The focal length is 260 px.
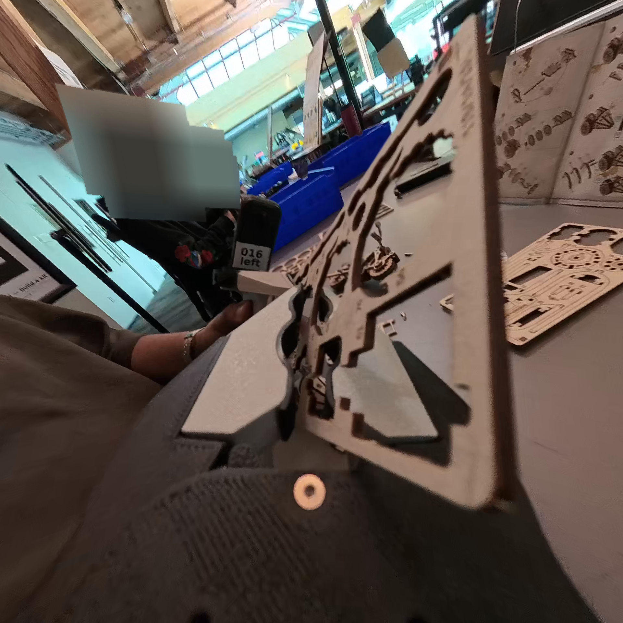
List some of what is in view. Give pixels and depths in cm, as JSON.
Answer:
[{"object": "matching label", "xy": [251, 258], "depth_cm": 30.1}]

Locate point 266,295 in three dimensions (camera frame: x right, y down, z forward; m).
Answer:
(-0.034, -0.012, 0.193)

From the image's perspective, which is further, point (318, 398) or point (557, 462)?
point (557, 462)

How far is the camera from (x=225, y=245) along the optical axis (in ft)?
4.195

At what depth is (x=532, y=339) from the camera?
0.210 m

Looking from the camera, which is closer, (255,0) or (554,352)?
(554,352)

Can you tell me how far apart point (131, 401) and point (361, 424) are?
1.035ft

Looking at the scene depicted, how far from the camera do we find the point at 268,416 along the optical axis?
0.223 feet

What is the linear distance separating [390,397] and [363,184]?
7.8cm

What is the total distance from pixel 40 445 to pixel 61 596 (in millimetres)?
242

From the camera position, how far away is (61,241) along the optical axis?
0.775 metres

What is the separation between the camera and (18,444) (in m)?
0.194

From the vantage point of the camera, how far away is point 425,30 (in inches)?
166.04

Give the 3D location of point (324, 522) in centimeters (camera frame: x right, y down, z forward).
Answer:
(0.2, 3.7, 4.6)

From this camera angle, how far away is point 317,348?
106 mm

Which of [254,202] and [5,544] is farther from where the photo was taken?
[254,202]

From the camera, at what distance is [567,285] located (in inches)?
8.92

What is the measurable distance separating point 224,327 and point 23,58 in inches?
86.11
